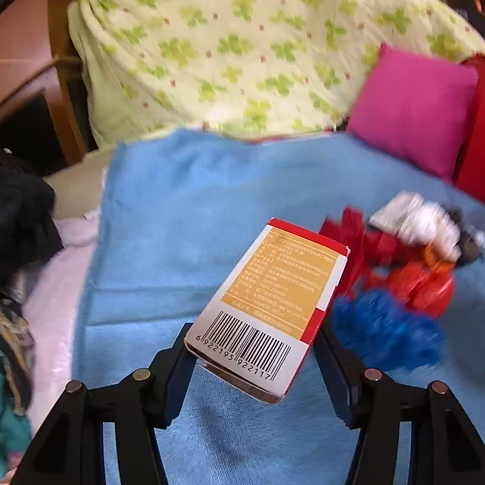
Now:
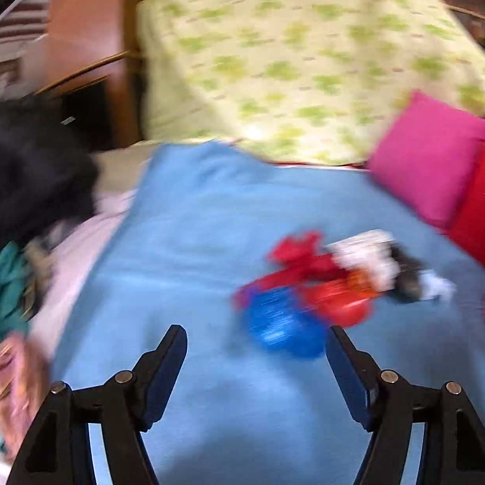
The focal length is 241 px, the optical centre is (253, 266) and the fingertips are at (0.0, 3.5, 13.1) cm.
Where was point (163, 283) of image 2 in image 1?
[178, 321]
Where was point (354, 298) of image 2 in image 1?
[444, 278]
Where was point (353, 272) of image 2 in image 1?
[426, 246]
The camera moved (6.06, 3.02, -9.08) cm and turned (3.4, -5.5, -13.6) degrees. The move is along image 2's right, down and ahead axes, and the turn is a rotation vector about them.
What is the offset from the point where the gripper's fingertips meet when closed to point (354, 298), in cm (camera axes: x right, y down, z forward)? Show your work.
Match in image 1: (444, 278)
Lens distortion: too large to triangulate
Estimated depth ≈ 25.2 cm
Right of the camera ≈ 11.3 cm
Down from the camera ≈ 3.6 cm
Offset = (right, down, depth) - fingertips = (11.3, 3.6, 25.2) - (0.0, 3.5, 13.1) = (11.3, 0.1, 12.1) cm
Between the fingers? no
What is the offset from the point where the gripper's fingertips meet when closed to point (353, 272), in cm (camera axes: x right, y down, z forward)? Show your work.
Match in image 1: (426, 246)
Lens distortion: too large to triangulate
Estimated depth ≈ 28.6 cm
Right of the camera ≈ 12.5 cm
Down from the camera ≈ 0.8 cm
Offset = (right, down, depth) - fingertips = (12.5, 0.8, 28.6) - (0.0, 3.5, 13.1) = (12.5, -2.7, 15.5) cm
Between the fingers? no
